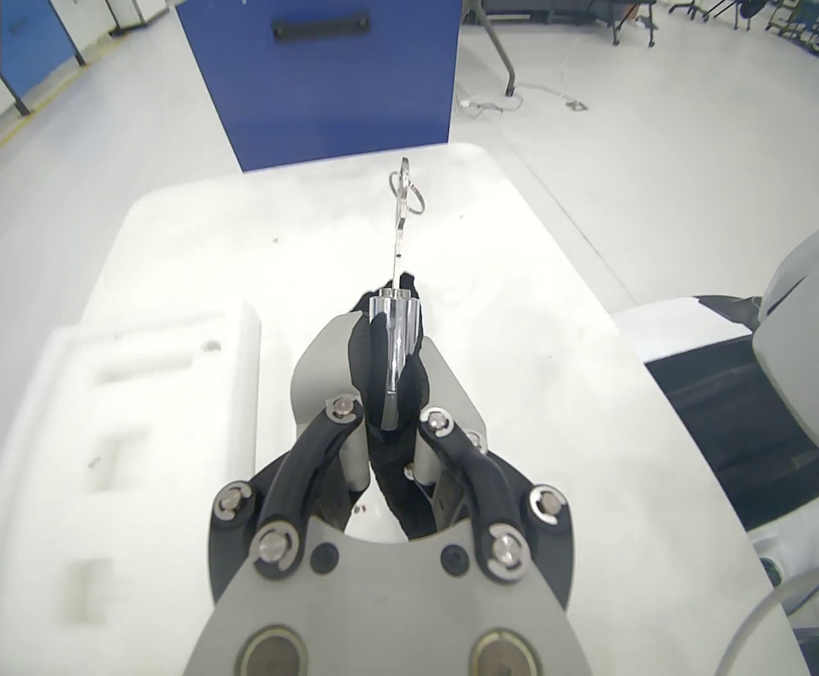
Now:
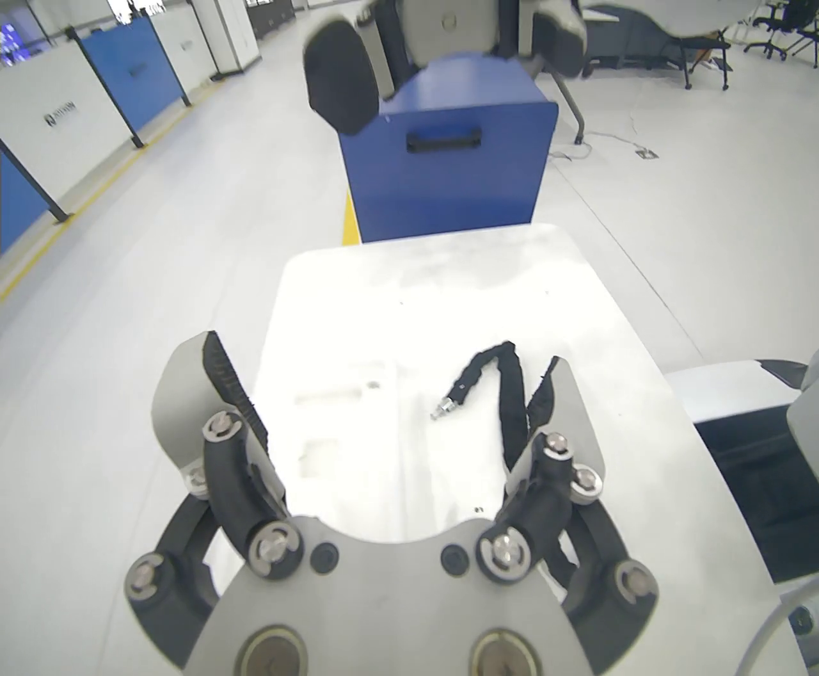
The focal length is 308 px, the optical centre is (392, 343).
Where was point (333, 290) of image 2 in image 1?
[188, 231]
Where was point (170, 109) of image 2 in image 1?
[61, 69]
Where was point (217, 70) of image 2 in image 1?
[117, 25]
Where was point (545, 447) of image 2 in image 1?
on the gripper
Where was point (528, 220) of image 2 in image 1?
[444, 140]
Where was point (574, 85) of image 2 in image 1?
[505, 37]
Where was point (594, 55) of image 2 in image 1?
[523, 9]
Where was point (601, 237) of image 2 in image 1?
[534, 189]
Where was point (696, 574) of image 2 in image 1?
[664, 566]
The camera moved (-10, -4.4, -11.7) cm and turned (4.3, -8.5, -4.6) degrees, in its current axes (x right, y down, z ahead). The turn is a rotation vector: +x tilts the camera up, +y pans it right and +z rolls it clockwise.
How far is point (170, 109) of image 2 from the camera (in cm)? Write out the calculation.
Match in image 1: (61, 69)
Lens distortion: too large to triangulate
Depth ≈ 406.6 cm
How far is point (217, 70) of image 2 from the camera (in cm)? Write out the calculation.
Match in image 1: (117, 25)
Lens distortion: too large to triangulate
Depth ≈ 465.6 cm
